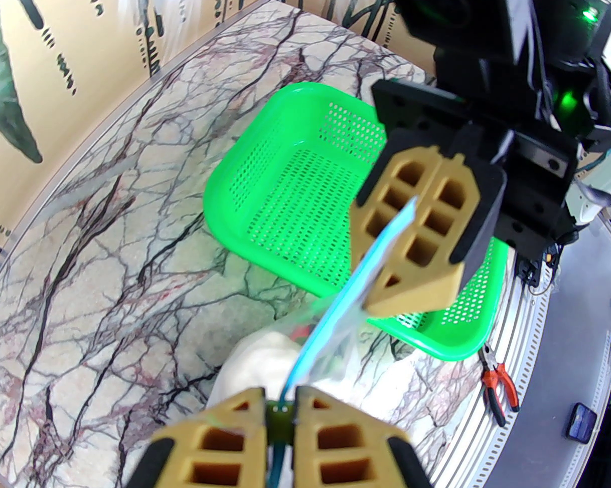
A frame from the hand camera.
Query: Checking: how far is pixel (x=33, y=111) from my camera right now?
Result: 0.301 meters
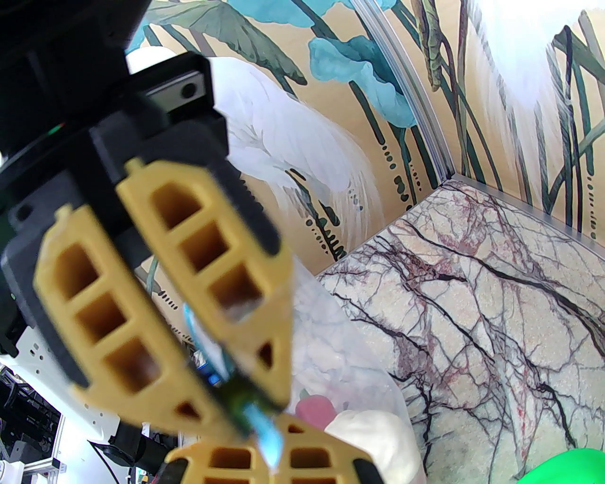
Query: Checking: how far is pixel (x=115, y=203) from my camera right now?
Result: 0.080 meters
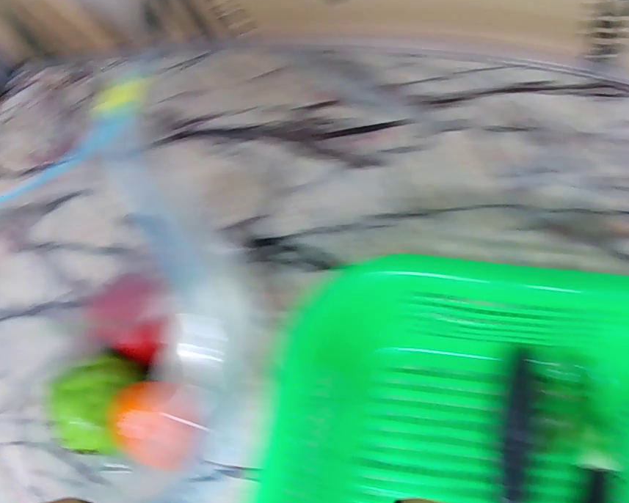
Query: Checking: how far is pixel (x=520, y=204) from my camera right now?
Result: 0.363 meters
